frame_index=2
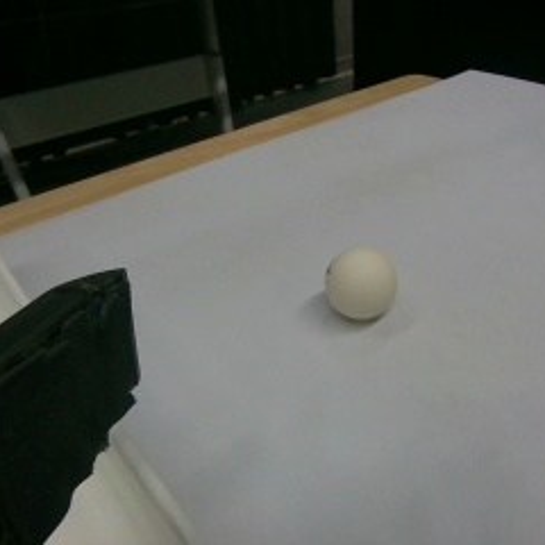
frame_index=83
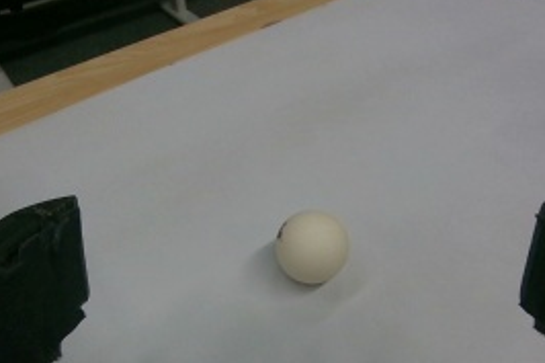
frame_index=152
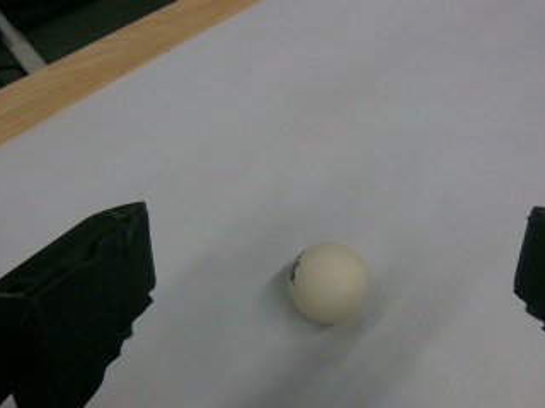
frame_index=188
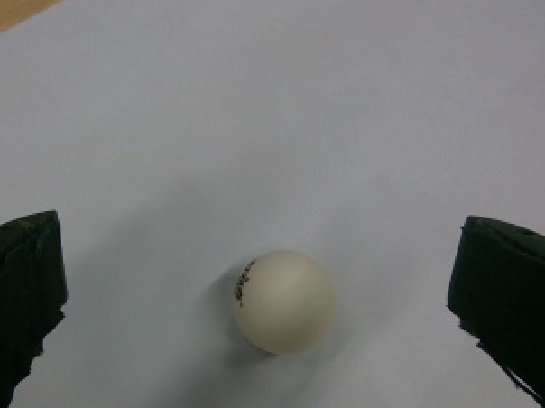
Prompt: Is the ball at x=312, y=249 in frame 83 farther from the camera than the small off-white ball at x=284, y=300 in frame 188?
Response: yes

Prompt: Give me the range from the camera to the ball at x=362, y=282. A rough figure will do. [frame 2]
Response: about 0.26 meters

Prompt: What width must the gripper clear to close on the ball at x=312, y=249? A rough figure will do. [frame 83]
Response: about 0.04 meters

